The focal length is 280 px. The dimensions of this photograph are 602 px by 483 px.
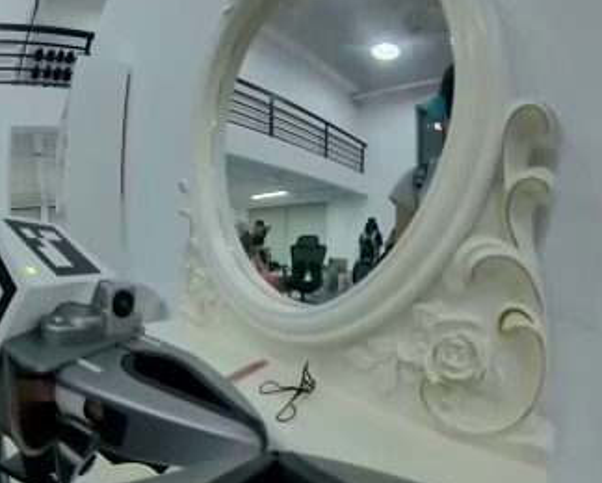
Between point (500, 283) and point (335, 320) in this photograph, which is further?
point (335, 320)

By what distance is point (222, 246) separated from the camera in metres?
0.524

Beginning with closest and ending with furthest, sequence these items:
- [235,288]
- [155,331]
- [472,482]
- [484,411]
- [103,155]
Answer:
[472,482] → [484,411] → [235,288] → [155,331] → [103,155]

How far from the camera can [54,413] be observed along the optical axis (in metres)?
0.093

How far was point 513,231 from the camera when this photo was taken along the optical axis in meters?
0.217

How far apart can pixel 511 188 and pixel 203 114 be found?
21.45 inches

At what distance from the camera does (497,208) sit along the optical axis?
229 mm

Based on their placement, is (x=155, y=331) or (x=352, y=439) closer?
(x=352, y=439)

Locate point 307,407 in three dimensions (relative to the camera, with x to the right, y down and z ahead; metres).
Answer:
(0.010, 0.192, 0.288)

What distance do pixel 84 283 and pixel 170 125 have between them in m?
0.781

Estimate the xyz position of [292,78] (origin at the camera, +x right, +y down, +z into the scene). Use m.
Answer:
(-0.077, -1.869, 3.144)

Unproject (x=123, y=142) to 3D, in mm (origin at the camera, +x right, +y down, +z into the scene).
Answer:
(-774, -479, 1137)

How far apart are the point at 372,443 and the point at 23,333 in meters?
0.298

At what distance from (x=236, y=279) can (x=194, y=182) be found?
23.2 cm

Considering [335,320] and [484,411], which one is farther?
[335,320]

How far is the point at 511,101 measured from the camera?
21.3cm

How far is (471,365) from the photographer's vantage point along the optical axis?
214 mm

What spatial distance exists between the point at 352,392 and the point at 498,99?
35.1cm

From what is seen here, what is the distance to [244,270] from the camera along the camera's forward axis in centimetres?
50.3

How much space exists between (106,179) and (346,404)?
1289 millimetres

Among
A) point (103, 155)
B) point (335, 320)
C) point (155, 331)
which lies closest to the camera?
point (335, 320)

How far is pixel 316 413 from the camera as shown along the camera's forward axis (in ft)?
0.908

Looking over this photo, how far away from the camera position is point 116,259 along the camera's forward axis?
3.619ft
